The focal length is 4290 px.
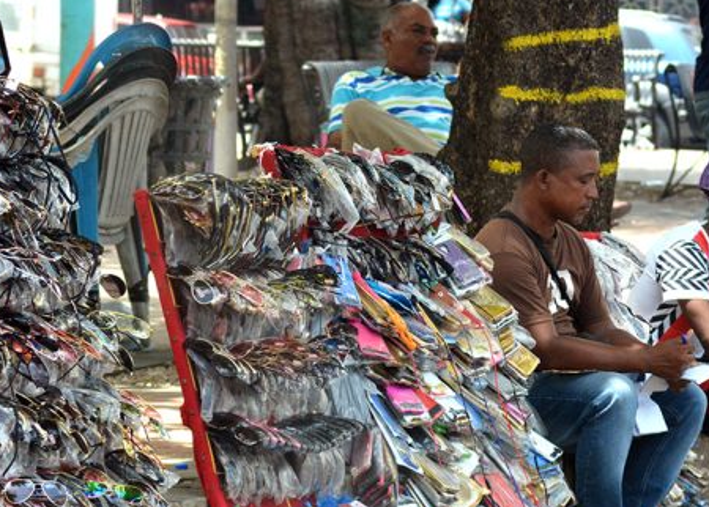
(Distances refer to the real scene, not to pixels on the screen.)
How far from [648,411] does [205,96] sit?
6621 mm

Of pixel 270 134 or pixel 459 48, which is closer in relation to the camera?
pixel 459 48

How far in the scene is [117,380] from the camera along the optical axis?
1627 centimetres

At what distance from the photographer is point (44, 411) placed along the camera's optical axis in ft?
32.5

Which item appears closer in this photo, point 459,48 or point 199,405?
point 199,405

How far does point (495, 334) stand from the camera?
12.6 meters

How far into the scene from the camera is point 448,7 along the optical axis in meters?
33.8

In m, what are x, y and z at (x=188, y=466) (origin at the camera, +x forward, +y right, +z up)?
(12.49, -0.48, -0.62)

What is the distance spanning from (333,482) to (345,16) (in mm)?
17890

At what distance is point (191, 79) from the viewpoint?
754 inches

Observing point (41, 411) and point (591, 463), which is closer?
point (41, 411)

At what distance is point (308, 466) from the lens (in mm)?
11409

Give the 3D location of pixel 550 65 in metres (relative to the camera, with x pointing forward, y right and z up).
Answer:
(15.01, 0.69, 0.66)

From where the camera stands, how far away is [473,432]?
40.8 feet

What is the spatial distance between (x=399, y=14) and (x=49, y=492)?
8.33 m

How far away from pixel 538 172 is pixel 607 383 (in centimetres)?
71

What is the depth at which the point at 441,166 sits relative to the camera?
12.8 meters

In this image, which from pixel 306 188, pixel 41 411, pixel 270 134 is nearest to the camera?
pixel 41 411

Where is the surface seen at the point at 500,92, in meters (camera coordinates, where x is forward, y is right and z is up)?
(15.16, 0.51, 0.57)

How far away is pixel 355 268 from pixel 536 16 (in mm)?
3025

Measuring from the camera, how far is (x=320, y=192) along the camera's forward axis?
39.3 feet

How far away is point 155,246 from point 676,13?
2193 inches

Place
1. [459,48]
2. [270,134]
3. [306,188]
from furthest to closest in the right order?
[270,134]
[459,48]
[306,188]
